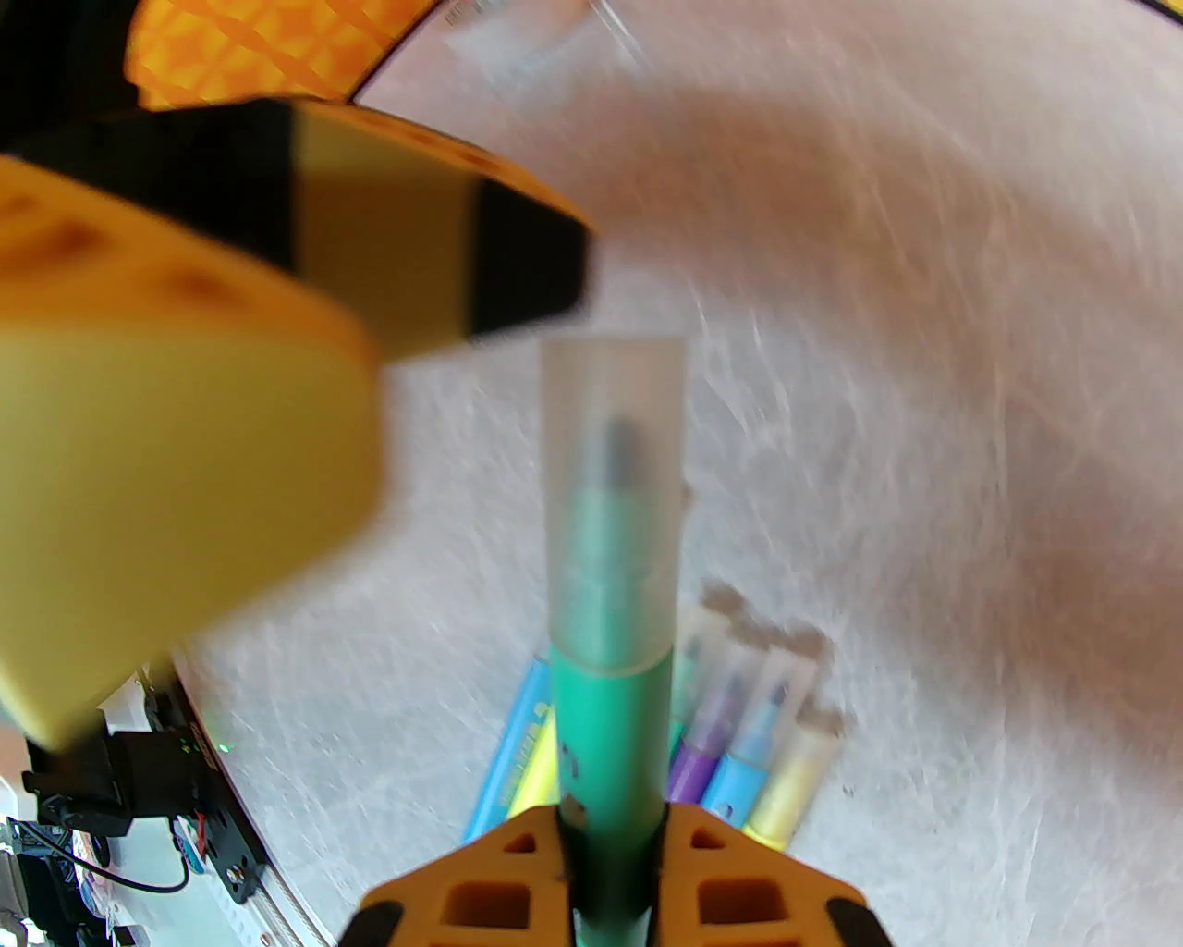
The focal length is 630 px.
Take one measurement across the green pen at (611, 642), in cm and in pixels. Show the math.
Physical size ~ 1.3 cm
Endpoints: (552, 642), (673, 642)
Apparent size = 673 - 552 = 121 px
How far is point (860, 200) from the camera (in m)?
0.194
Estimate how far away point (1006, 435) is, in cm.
15.9
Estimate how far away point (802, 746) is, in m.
0.166
